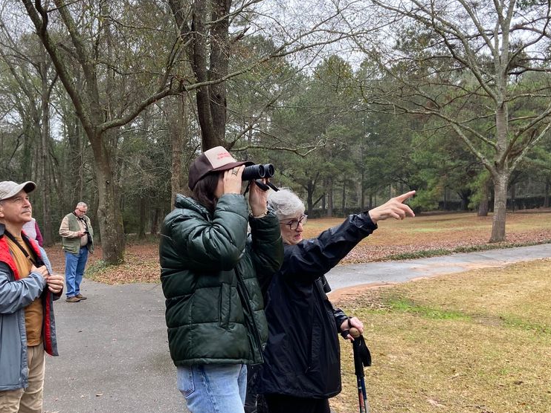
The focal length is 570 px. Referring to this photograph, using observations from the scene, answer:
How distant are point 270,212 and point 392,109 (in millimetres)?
19801

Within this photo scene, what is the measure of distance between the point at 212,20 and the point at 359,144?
38769 mm

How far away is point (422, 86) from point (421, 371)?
17068 millimetres

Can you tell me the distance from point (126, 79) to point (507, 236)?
53.6 ft

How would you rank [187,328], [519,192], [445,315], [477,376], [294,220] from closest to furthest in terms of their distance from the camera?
1. [187,328]
2. [294,220]
3. [477,376]
4. [445,315]
5. [519,192]

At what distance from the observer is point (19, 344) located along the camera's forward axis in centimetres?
297

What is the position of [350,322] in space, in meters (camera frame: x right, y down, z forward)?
(0.40, 0.62, 3.08)

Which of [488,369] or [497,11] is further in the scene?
[497,11]

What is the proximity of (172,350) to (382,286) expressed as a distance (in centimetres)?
987

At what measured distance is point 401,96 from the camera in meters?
20.0

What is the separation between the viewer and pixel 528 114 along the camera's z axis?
3215 cm

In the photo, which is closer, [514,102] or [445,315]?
[445,315]

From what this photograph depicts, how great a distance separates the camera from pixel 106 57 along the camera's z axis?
15.9 m

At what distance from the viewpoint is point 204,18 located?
12.1 metres

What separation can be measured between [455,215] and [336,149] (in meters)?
11.8

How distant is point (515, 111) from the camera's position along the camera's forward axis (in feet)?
116

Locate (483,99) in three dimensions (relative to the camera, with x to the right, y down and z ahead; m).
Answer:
(10.20, -5.28, 28.66)

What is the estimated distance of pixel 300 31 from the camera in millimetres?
13709

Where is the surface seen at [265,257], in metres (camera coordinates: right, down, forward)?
(-0.05, 0.23, 2.53)

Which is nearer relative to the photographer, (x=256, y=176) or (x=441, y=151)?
(x=256, y=176)

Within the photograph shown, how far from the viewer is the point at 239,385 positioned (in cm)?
241

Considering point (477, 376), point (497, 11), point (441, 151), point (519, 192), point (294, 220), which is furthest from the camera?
point (519, 192)

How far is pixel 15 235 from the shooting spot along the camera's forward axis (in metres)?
3.14
